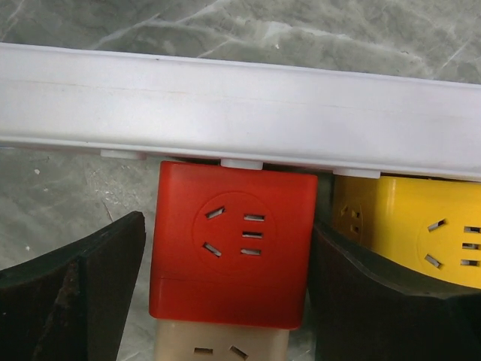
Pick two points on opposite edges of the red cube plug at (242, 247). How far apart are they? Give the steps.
True size ≈ 5.6 cm
Opposite edges: (154, 239), (308, 253)
Size in pixels = √((308 - 154)² + (253 - 239)²) = 155 px
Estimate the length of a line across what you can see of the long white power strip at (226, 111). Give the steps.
True size ≈ 3.0 cm
Opposite edges: (223, 159), (231, 61)
Size in pixels = √((231 - 223)² + (159 - 61)²) = 98 px
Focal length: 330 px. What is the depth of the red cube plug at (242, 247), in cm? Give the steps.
Distance from the camera = focal length × true size / size in pixels = 330 × 5.6 / 155 = 11.9 cm
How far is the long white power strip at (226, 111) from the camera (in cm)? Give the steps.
Distance from the camera = focal length × true size / size in pixels = 330 × 3.0 / 98 = 10.1 cm
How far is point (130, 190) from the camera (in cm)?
18.1
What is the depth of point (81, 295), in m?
0.089
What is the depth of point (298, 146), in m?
0.098
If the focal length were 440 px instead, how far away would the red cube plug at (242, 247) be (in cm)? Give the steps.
Distance from the camera = focal length × true size / size in pixels = 440 × 5.6 / 155 = 15.9 cm
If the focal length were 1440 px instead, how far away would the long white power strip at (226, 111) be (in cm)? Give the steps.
Distance from the camera = focal length × true size / size in pixels = 1440 × 3.0 / 98 = 44.1 cm
